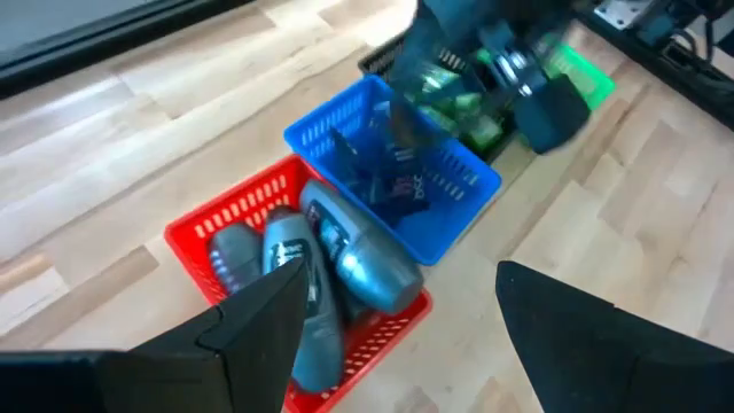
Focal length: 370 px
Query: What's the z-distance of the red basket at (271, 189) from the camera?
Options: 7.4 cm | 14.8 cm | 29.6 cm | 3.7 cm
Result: 29.6 cm
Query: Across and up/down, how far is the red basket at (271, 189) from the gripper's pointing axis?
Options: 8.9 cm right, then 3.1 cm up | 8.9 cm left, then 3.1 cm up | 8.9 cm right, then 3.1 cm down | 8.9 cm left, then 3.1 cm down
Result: 8.9 cm left, then 3.1 cm down
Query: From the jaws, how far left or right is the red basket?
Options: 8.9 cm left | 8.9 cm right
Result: 8.9 cm left
